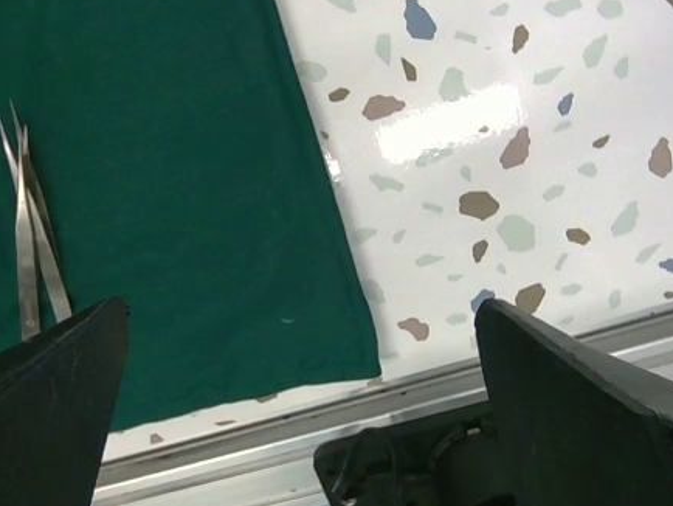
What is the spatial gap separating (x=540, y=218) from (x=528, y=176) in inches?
0.98

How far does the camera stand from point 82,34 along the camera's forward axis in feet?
0.935

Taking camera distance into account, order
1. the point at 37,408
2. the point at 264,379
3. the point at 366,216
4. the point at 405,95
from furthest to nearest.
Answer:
the point at 264,379 → the point at 366,216 → the point at 405,95 → the point at 37,408

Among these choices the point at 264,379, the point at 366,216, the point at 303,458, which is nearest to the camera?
the point at 366,216

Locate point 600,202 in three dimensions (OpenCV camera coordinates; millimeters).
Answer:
(139, -27, 328)

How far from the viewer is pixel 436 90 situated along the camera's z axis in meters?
0.303

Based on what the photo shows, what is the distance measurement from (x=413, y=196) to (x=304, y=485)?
0.670 ft

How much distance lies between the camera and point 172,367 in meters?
0.357

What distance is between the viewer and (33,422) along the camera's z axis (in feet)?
0.315

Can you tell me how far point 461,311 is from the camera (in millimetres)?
352

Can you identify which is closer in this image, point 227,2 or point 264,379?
point 227,2

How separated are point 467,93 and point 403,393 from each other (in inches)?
7.09

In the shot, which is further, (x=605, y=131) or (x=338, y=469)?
(x=338, y=469)

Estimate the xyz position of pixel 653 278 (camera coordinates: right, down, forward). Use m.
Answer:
(0.176, 0.014, 0.346)

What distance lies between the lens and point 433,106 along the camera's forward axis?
306mm

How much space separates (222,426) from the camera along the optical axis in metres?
0.380

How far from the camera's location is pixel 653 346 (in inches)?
14.29

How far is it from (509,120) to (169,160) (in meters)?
0.174

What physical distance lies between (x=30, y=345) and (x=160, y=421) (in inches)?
11.36

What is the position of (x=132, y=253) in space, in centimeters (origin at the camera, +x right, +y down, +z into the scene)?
(-11.2, 0.0, 32.9)

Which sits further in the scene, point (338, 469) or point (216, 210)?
point (338, 469)

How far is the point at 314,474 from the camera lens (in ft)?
1.294

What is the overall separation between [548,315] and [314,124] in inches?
6.78
